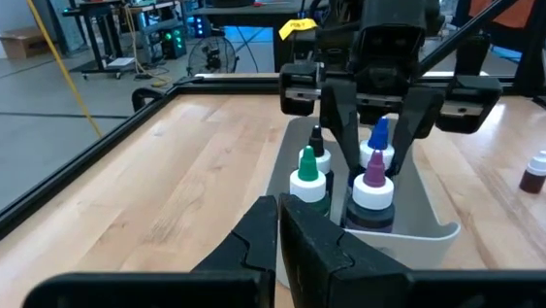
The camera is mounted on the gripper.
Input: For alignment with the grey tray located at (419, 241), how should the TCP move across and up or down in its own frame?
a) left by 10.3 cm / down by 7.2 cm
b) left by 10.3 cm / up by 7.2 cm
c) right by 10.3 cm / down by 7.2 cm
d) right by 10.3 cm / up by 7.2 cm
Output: c)
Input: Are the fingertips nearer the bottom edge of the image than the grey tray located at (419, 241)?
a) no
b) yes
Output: a)
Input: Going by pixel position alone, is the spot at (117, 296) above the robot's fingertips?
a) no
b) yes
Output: a)
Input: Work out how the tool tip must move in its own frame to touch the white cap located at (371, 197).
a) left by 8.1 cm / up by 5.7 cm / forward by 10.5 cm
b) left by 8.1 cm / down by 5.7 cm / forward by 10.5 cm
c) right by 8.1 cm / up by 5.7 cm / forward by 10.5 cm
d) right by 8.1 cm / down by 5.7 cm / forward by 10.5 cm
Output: d)
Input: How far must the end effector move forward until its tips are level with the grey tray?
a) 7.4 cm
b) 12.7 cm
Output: a)
